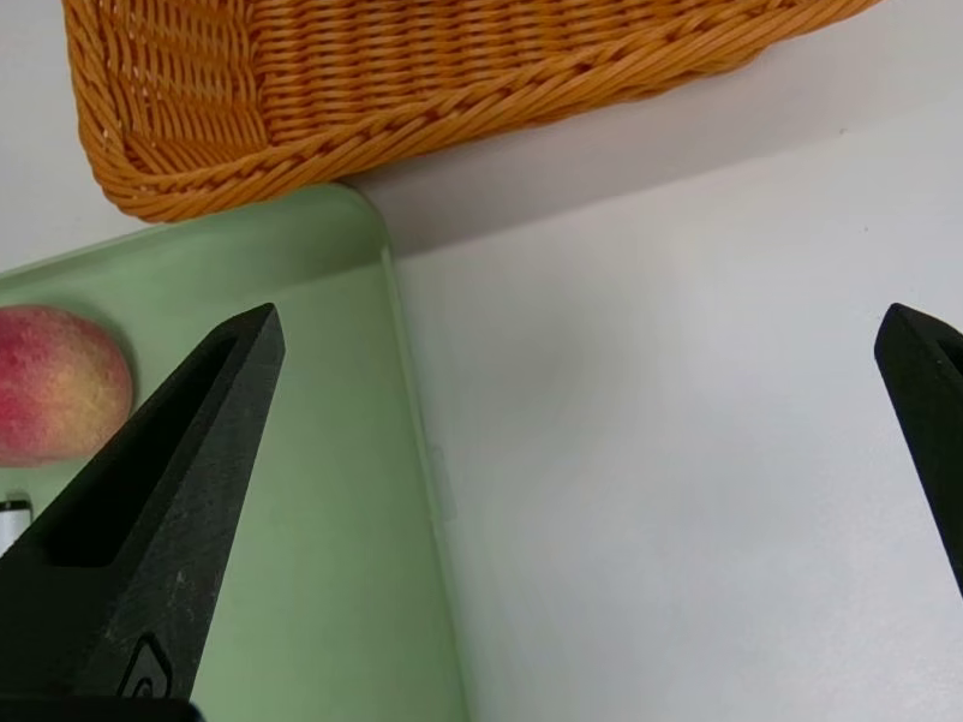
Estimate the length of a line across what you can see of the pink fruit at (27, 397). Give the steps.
Actual size ≈ 6.5 cm
Edge pixels: (27, 305), (27, 465)
Size in pixels = 465 − 305 = 160 px
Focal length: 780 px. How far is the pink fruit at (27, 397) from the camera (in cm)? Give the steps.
Depth = focal length × actual size ÷ size in pixels = 780 × 6.5 ÷ 160 = 31.7 cm
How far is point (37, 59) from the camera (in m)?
0.401
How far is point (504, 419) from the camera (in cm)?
33.0
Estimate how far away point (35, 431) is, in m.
0.307
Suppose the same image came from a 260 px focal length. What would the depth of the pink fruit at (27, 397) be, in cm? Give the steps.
Depth = focal length × actual size ÷ size in pixels = 260 × 6.5 ÷ 160 = 10.6 cm
